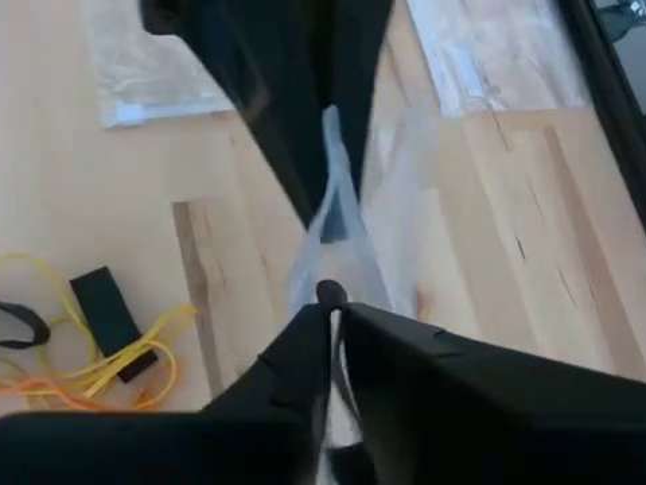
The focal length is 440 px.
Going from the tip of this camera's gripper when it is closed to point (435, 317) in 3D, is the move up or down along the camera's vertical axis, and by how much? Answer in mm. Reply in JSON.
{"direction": "down", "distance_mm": 28}

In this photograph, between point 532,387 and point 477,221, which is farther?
point 477,221

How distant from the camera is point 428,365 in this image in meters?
0.063

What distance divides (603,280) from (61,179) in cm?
37.6

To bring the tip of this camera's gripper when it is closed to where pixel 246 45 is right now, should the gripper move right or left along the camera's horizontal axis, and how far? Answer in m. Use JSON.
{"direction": "left", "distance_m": 0.018}

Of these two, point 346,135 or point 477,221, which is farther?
point 477,221

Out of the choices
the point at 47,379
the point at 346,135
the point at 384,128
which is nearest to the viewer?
the point at 346,135

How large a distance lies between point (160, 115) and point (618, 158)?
0.363 metres

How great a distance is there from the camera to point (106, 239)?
22.8 centimetres

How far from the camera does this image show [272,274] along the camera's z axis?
25.5 centimetres

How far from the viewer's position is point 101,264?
22.4cm

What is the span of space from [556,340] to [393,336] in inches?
11.14

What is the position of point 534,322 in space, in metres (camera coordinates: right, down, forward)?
(0.145, 0.055, 0.310)

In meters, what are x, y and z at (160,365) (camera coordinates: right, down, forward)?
(-0.085, 0.064, 0.221)

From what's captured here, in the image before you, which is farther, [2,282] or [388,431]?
[2,282]

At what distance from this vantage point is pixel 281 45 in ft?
0.306

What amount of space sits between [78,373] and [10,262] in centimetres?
6.7

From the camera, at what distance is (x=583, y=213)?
1.154ft

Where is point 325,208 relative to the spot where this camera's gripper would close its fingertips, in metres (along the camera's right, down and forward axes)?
(-0.002, -0.028, -0.004)

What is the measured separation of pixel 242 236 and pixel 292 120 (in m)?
0.163

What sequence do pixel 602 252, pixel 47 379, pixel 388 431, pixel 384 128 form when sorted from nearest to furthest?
pixel 388 431
pixel 47 379
pixel 384 128
pixel 602 252

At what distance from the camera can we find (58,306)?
212 millimetres

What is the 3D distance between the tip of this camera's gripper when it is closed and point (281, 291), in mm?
147

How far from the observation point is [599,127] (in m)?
0.383

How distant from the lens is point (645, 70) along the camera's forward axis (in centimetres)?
116.6

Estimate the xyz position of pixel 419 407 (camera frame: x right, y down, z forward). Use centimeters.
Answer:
(1.4, 2.4, 6.4)
